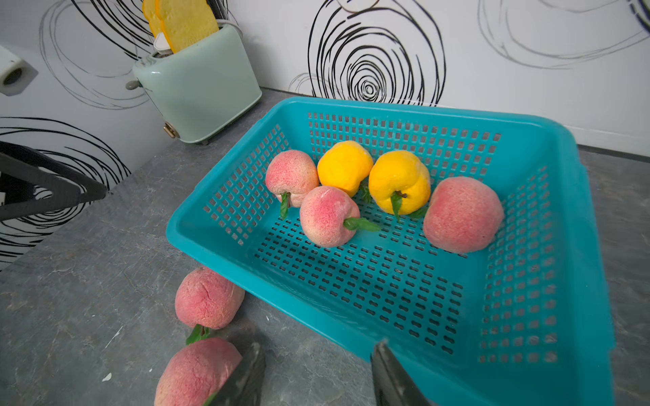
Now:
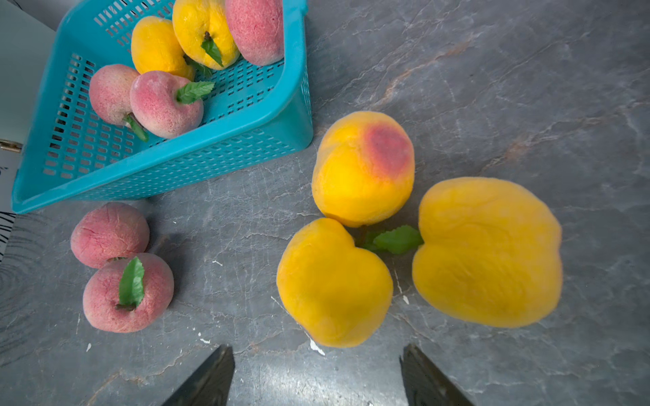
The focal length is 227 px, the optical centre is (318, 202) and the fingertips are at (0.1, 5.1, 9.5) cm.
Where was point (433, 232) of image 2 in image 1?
out of view
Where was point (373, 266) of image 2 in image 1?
out of view
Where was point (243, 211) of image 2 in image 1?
[348, 378]
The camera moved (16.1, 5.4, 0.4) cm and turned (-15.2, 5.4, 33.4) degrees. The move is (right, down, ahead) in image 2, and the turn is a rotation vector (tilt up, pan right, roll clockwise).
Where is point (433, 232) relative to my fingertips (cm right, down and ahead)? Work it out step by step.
Same point in image 1: out of view, so can't triangulate
Estimated depth ~ 12.4 cm
Right of the camera = (x - centre x) * depth / focal length = (433 - 318) * 12.4 / 227 = 6.3 cm
Down from the camera = (y - centre y) * depth / focal length = (232 - 202) * 12.4 / 227 = 1.6 cm
Offset = (right, down, depth) - fingertips = (6.3, 1.6, 12.4) - (0.1, 5.1, 9.5) = (6.2, -3.5, 2.9) cm
Is that point where the fingertips would close? no
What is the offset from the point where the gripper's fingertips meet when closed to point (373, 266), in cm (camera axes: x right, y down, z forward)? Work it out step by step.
Same point in image 1: out of view, so can't triangulate
Estimated depth ~ 14.4 cm
Right of the camera ~ 3.5 cm
Down from the camera ~ 3.8 cm
Offset = (right, down, depth) - fingertips = (3.5, 3.8, 14.4) - (0.1, 5.1, 9.5) = (3.4, -1.3, 4.9) cm
Is that point where the fingertips would close? no
